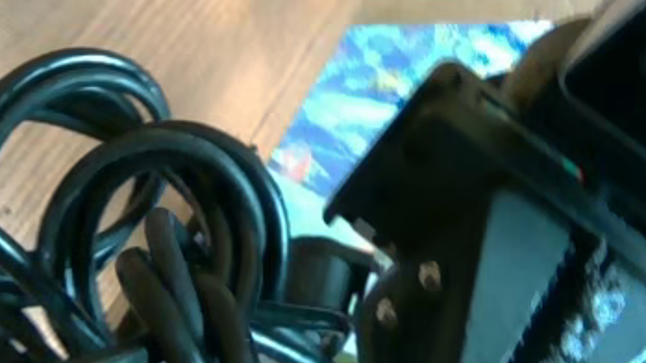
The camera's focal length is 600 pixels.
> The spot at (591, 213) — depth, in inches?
5.4 inches.
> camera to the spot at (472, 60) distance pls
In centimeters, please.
93.4 centimeters.
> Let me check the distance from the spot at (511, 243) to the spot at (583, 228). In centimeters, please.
1.7 centimeters.
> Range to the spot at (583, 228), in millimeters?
134 millimeters.
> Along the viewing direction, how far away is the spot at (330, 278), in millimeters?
431 millimeters.
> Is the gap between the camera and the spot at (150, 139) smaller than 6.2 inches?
Yes.
